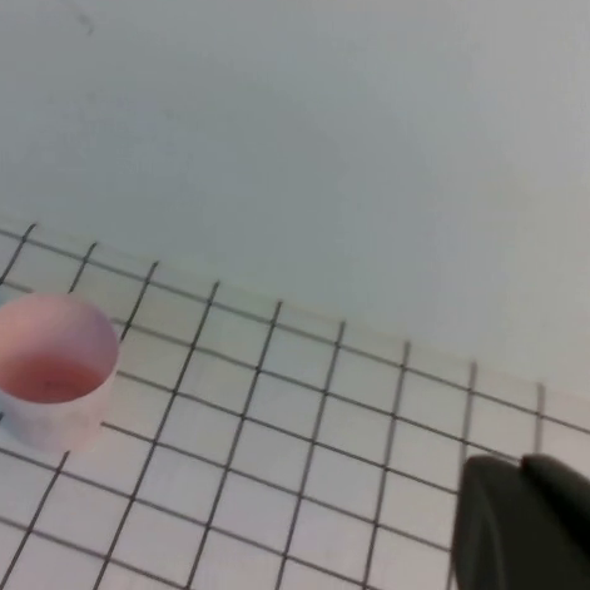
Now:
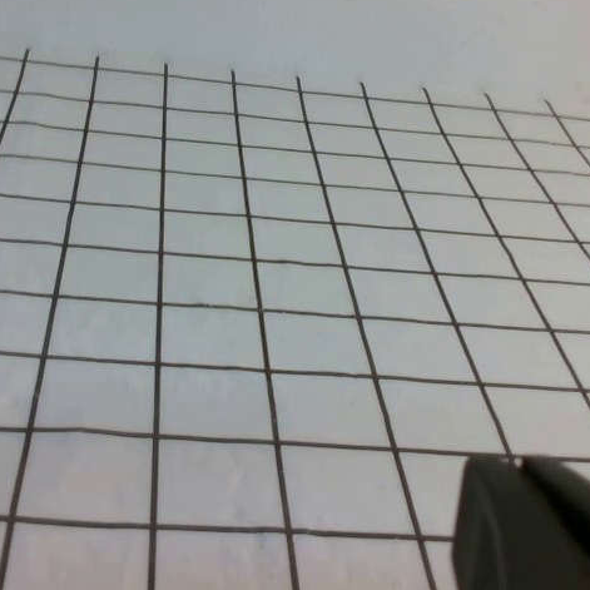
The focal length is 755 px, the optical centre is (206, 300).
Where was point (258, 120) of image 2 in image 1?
[416, 438]
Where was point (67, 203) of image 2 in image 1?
[205, 528]
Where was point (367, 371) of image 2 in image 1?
out of view
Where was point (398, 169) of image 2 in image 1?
hidden
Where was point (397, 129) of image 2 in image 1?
hidden
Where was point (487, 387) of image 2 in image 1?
out of view
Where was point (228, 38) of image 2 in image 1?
[417, 328]
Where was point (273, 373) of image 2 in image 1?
out of view
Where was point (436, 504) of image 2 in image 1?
out of view
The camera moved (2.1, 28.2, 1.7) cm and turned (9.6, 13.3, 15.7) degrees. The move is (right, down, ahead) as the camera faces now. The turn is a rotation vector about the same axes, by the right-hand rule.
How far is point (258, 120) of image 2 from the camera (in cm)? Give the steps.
Match in image 1: (416, 438)
Lens distortion: small
With the camera's turn undone = (416, 438) rotated by (-9.6, -13.3, -15.7) degrees = (288, 525)
Parallax in y = 525 - 120 = 405 px
Pixels from centre = 525 - 300 = 225 px
Depth = (focal length · move down - pixels from centre · move ahead) / parallax = (755 · 28.2 - 225 · 1.7) / 405 = (21291 - 382.5) / 405 = 20908.5 / 405 = 51.6 cm
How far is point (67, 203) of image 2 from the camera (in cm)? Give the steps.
Match in image 1: (205, 528)
Lens distortion: small
With the camera's turn undone = (205, 528) rotated by (-9.6, -13.3, -15.7) degrees = (109, 695)
Parallax in y = 695 - 203 = 492 px
Pixels from centre = 695 - 300 = 395 px
Depth = (focal length · move down - pixels from centre · move ahead) / parallax = (755 · 28.2 - 395 · 1.7) / 492 = (21291 - 671.5) / 492 = 20619.5 / 492 = 41.9 cm
